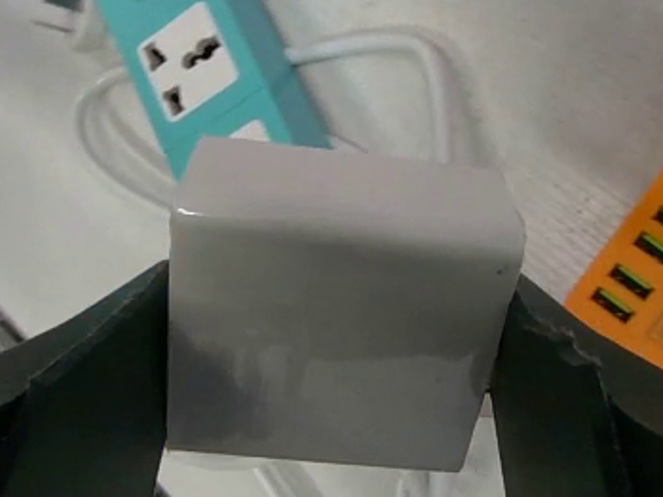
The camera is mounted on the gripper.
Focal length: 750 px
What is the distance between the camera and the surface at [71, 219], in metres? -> Approximately 0.388 m.
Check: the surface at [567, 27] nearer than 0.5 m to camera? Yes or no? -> Yes.
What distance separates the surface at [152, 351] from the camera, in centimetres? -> Approximately 12.7 cm.
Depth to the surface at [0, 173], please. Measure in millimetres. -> Approximately 411 mm.
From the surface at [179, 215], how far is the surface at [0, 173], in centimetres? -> Approximately 33.8 cm.
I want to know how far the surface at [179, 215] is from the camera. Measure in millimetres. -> Approximately 114 mm.
